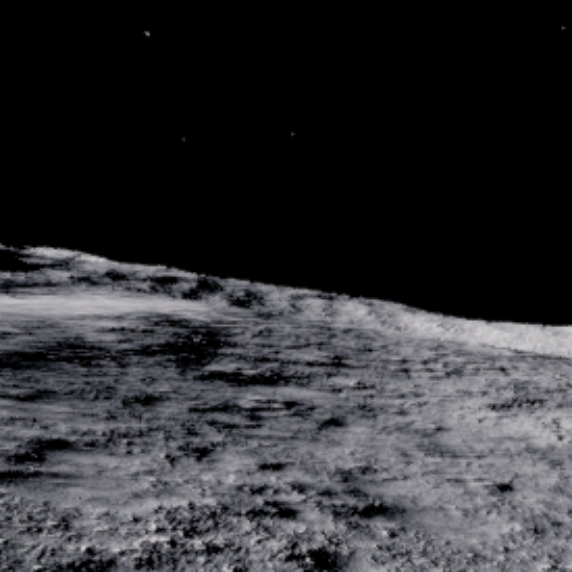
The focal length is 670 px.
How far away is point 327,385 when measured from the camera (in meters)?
19.6

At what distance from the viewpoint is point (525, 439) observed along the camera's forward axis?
53.5 feet

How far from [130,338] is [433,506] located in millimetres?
14708

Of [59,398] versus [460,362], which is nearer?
[59,398]

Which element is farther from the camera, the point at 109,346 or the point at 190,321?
the point at 190,321

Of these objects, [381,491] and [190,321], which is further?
[190,321]

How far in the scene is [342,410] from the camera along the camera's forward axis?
15.9 metres

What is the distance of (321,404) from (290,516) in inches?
379

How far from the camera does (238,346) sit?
23.9 m

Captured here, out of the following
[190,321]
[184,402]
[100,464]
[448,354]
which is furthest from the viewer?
[448,354]

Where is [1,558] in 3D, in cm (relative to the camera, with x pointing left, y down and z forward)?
(189, 182, 411)

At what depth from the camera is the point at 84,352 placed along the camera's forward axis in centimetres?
1761

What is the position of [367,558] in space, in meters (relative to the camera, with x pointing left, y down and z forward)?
(-0.73, 2.47, 5.71)

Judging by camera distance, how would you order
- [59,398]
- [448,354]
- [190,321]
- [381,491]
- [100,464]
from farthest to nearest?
[448,354], [190,321], [59,398], [381,491], [100,464]

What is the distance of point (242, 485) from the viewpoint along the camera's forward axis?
25.3ft

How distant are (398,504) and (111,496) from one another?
3.86 metres

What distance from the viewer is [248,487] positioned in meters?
7.67

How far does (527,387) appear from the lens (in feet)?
86.7

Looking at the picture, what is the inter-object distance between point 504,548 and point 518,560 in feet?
1.35

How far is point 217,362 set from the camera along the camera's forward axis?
19.8m

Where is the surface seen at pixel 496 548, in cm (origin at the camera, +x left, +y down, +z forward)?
(-229, 290, 701)

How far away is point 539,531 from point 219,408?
7.06m

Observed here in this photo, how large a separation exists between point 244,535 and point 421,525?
2587 mm
